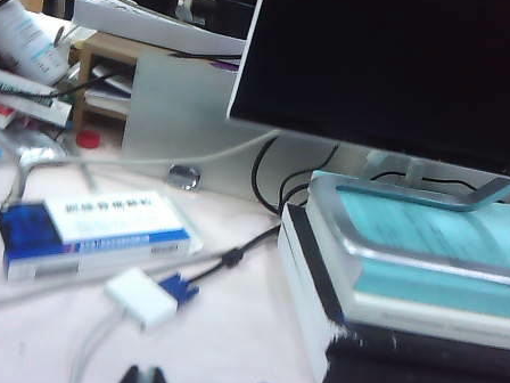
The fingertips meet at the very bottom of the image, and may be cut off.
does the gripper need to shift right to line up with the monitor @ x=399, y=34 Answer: yes
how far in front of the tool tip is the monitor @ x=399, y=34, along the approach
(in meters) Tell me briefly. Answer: 0.346 metres more.
